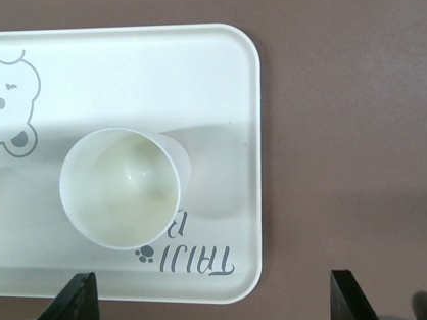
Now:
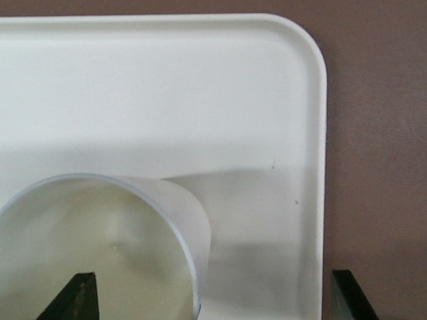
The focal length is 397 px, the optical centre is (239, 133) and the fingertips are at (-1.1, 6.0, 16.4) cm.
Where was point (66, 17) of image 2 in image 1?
[88, 29]
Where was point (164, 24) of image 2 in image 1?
[154, 32]
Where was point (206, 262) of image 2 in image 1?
[188, 185]
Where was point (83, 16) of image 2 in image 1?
[99, 28]
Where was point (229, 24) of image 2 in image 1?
[196, 31]
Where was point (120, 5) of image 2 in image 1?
[123, 19]
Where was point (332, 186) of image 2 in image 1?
[268, 133]
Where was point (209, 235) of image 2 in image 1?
[190, 168]
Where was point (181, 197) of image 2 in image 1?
[172, 144]
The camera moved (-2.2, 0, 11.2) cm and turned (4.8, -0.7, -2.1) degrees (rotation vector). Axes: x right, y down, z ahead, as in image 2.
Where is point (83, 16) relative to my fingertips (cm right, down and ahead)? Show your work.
Match in image 1: (99, 28)
Lens distortion: small
Without the rotation = (99, 28) rotated by (-4.8, 0.7, 2.1) degrees = (110, 58)
Disparity in y = 58 - 16 = 42 px
Pixels from centre = 58 - 133 = -75 px
Depth = (focal length * move down - pixels from centre * move ahead) / disparity = (397 * 0 - (-75) * 11.2) / 42 = (0 - (-840)) / 42 = 840 / 42 = 20.0 cm
Right of the camera = (x - centre x) * depth / focal length = (83 - 239) * 20.0 / 397 = -7.9 cm
Down from the camera = (y - centre y) * depth / focal length = (16 - 133) * 20.0 / 397 = -5.9 cm
Offset = (right, down, depth) - fingertips = (-7.9, -5.9, 20.0) - (-1.1, 6.0, 16.4) = (-6.8, -11.9, 3.6) cm
Between the fingers? no
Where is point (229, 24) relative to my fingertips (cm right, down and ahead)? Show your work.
Match in image 1: (196, 31)
Lens distortion: small
Without the rotation = (196, 31) rotated by (-4.8, 0.7, 2.1) degrees = (205, 64)
Disparity in y = 64 - 24 = 40 px
Pixels from centre = 64 - 133 = -69 px
Depth = (focal length * move down - pixels from centre * move ahead) / disparity = (397 * 0 - (-69) * 11.2) / 40 = (0 - (-772.8)) / 40 = 772.8 / 40 = 19.3 cm
Right of the camera = (x - centre x) * depth / focal length = (229 - 239) * 19.3 / 397 = -0.5 cm
Down from the camera = (y - centre y) * depth / focal length = (24 - 133) * 19.3 / 397 = -5.3 cm
Offset = (right, down, depth) - fingertips = (-0.5, -5.3, 19.3) - (-1.1, 6.0, 16.4) = (0.6, -11.3, 2.9) cm
Between the fingers? no
